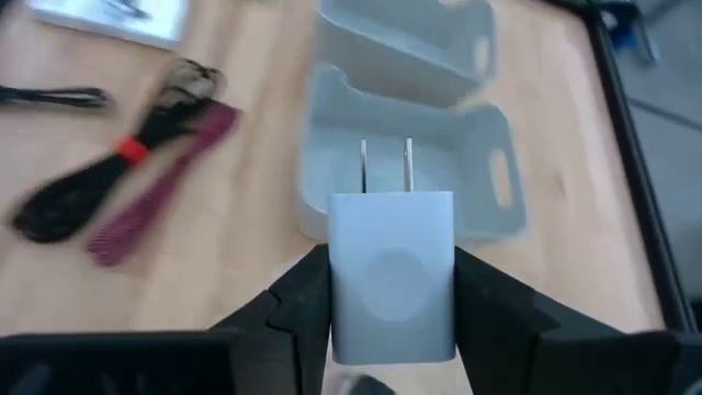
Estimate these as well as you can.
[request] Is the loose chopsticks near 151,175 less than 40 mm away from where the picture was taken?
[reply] no loose chopsticks in this image
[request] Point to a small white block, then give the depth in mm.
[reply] 392,273, 87 mm
